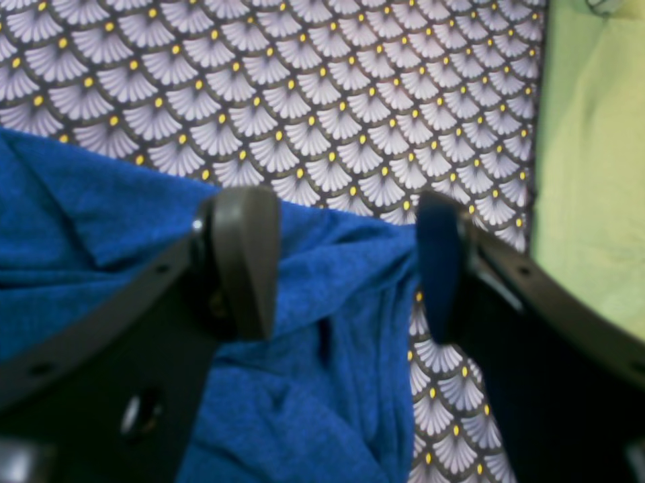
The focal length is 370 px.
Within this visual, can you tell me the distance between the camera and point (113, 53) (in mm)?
231

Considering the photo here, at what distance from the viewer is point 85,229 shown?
20.7cm

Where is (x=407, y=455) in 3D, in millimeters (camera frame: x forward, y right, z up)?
(219, 52, -130)

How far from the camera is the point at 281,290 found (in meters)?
0.21

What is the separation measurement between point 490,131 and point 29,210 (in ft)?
1.02

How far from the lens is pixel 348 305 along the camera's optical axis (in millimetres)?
236

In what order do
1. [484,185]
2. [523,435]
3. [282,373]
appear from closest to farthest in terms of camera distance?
1. [523,435]
2. [282,373]
3. [484,185]

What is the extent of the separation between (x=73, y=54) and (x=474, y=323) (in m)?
0.26

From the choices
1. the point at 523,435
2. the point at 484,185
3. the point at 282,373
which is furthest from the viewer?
the point at 484,185

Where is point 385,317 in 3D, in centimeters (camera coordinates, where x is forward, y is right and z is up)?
(24.0, 4.2, -5.0)

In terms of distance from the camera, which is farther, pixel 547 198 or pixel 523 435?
pixel 547 198

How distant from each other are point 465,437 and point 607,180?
25.0 centimetres

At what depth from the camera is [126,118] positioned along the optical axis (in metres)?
0.23

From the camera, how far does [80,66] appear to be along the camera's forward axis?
0.23 m

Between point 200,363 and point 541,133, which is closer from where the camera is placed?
point 200,363

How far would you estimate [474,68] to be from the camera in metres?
0.30

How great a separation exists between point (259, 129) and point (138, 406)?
0.20m

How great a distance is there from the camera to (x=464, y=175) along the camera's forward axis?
0.28 metres

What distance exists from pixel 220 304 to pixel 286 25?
0.794 ft

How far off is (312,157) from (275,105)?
42mm

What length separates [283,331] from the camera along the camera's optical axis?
0.696ft

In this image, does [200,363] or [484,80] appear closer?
[200,363]

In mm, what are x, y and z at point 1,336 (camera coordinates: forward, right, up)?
(181, -150, -45)
